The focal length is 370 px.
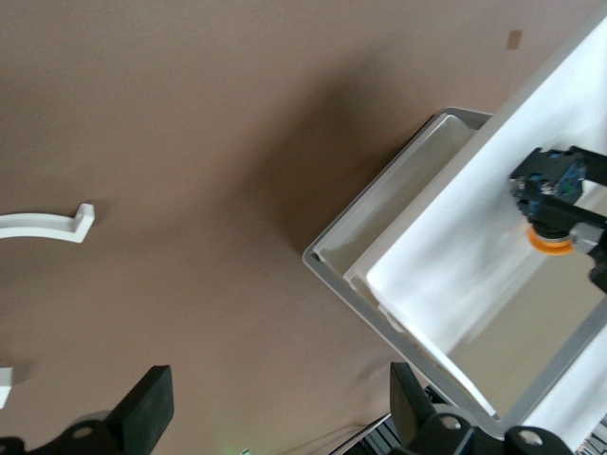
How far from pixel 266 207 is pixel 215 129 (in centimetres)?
10.4

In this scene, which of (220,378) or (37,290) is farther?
(220,378)

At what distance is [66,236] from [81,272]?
2.14 inches

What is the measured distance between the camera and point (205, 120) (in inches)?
13.08

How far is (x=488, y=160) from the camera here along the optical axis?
28.9cm

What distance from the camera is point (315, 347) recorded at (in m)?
0.568

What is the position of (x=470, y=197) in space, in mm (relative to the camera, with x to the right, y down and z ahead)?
(134, -28, 298)

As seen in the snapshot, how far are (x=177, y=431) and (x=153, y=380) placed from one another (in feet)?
1.401

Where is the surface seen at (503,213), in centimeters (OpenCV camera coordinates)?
(17.7, -1.6, 33.0)

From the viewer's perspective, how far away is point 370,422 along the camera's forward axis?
2.610 ft

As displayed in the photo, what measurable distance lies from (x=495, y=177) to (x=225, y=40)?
256 mm

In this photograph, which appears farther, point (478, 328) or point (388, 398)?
point (388, 398)

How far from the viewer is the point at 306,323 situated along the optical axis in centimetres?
53.3

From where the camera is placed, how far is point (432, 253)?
0.993 feet

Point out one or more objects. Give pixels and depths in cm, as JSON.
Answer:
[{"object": "drawer floor", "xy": [445, 275], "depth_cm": 32.5}]

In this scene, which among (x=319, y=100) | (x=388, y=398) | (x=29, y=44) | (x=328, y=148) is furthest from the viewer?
(x=388, y=398)

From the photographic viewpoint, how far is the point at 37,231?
10.90 inches

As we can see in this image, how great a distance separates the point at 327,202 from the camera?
0.454m
